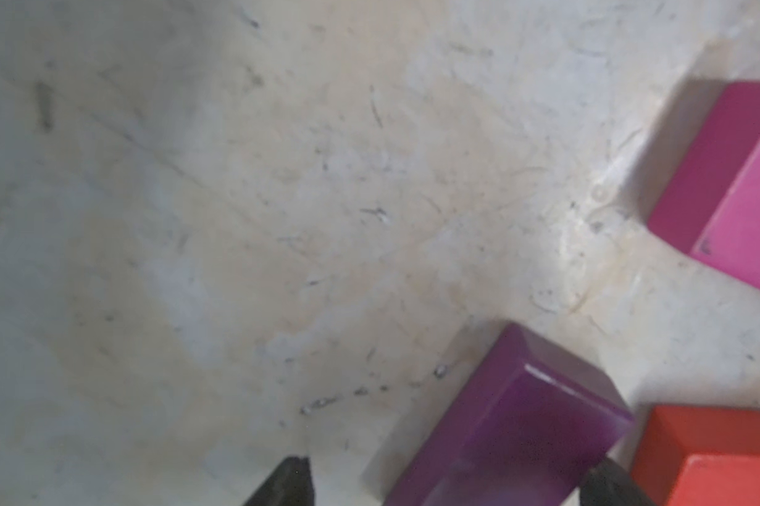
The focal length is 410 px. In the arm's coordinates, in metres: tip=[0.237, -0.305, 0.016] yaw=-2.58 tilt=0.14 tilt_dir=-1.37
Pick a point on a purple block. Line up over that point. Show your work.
Purple block: at (501, 459)
Where the gripper would land: (432, 465)
Error right in the picture: about 0.013 m
Error up in the picture: about 0.013 m
Picture right, in the arm's axes = (cos(yaw), sin(yaw)) = (cos(-2.58), sin(-2.58)) = (-0.846, -0.533)
Picture up, in the arm's axes = (-sin(yaw), cos(yaw)) = (0.533, -0.846)
Move = error right * picture right + error up * picture up = 0.013 * (-0.846, -0.533) + 0.013 * (0.533, -0.846) = (-0.004, -0.018) m
Target = tip + move = (0.237, -0.305) + (-0.004, -0.018) = (0.233, -0.323) m
Distance to move = sqrt((-0.004)^2 + (-0.018)^2) = 0.018 m
Already lined up (within 0.02 m)? 0.018 < 0.02, so yes
